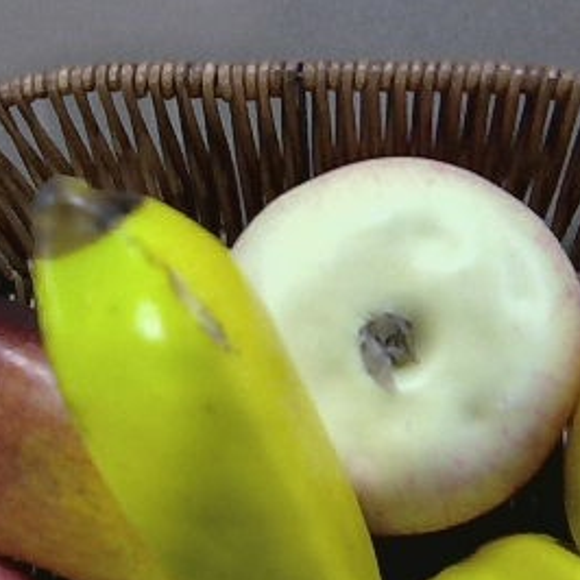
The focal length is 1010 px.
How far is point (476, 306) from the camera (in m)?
0.189
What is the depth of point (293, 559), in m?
0.160
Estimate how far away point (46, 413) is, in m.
0.223
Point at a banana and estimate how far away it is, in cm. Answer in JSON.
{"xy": [188, 404], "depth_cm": 15.4}
